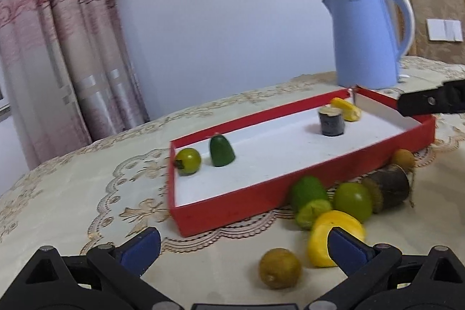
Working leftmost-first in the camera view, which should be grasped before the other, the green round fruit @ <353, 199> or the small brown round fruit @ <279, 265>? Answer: the small brown round fruit
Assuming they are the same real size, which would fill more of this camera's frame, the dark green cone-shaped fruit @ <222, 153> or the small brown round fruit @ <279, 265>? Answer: the small brown round fruit
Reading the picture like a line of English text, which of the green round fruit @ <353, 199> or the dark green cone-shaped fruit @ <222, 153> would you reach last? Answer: the green round fruit
